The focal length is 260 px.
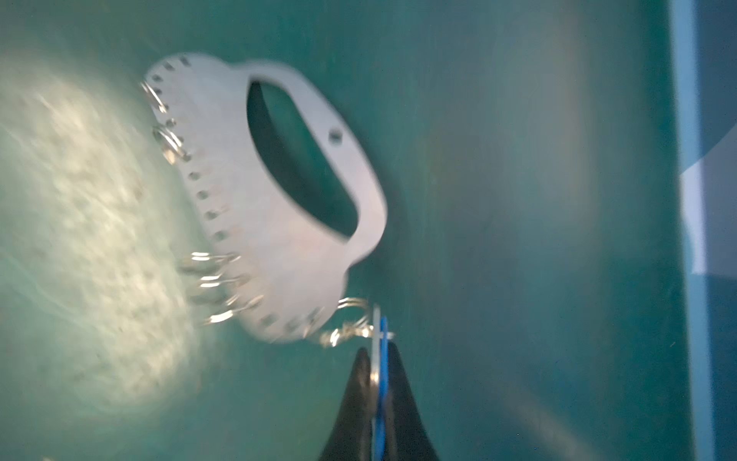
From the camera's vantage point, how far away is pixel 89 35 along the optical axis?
5.13 inches

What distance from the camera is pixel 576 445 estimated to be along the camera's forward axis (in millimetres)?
264

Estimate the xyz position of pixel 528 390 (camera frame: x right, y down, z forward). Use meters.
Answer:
(0.147, 0.157, 0.240)

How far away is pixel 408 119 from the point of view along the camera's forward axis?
189 millimetres

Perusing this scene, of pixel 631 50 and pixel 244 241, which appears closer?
pixel 244 241

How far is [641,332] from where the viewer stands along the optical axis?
289mm

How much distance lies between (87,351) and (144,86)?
0.443 ft

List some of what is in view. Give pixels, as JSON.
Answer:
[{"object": "keys", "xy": [379, 325]}]

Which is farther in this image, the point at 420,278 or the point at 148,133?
the point at 420,278

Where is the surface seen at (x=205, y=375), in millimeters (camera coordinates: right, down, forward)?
(-99, 93, 155)

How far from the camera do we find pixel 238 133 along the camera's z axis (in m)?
0.152

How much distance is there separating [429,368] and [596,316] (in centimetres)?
19.5

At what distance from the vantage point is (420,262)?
0.198 metres

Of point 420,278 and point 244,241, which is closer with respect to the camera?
point 244,241

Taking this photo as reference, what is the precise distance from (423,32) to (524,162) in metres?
0.132

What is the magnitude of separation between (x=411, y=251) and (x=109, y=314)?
182 mm

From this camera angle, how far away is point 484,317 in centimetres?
22.0

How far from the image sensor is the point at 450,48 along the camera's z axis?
0.197 meters
